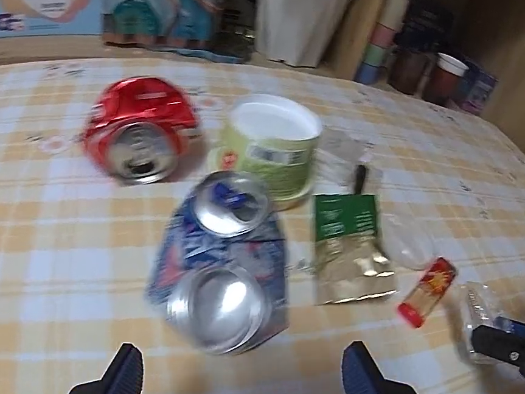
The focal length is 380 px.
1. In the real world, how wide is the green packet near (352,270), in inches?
From the image, the width of the green packet near (352,270) is estimated at 1.9 inches.
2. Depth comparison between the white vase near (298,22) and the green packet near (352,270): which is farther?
Comparing the white vase near (298,22) with the green packet near (352,270), the object at greater depth is the white vase.
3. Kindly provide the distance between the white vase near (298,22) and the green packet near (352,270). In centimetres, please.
In the real scene, the white vase near (298,22) and the green packet near (352,270) are separated by 49.5 centimetres, point to point.
